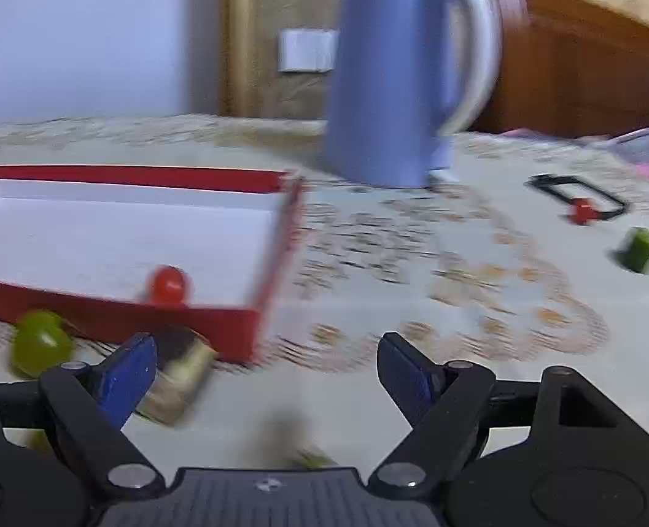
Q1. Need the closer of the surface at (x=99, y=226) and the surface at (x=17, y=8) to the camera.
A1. the surface at (x=99, y=226)

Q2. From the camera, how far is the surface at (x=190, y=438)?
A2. roughly 0.180 m

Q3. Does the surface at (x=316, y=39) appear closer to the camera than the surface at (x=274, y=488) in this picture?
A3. no

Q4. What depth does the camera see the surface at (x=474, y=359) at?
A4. roughly 0.237 m

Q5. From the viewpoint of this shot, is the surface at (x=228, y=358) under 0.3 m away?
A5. yes

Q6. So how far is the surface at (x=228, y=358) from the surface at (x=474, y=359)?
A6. roughly 0.129 m

